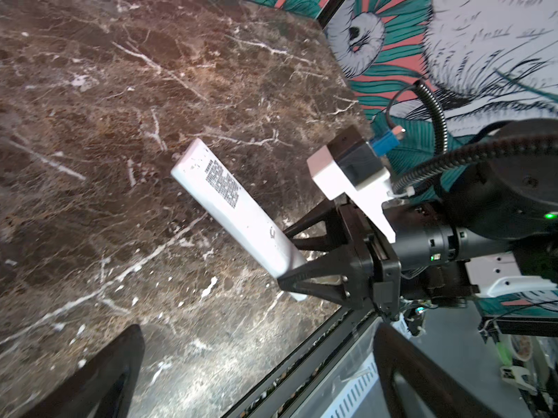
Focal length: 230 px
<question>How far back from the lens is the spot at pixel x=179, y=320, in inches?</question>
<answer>11.6 in.</answer>
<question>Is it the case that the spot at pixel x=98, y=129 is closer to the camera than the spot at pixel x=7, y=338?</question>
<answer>No.</answer>
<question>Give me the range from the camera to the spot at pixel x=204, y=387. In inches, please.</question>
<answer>That's 11.4 in.</answer>
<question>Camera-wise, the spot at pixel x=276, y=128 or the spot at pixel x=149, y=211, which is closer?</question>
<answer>The spot at pixel x=149, y=211, by the look of it.</answer>
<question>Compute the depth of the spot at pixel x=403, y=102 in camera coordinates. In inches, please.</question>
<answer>About 28.9 in from the camera.</answer>
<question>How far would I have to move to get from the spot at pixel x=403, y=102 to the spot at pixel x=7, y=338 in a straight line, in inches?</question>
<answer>Close to 36.3 in.</answer>
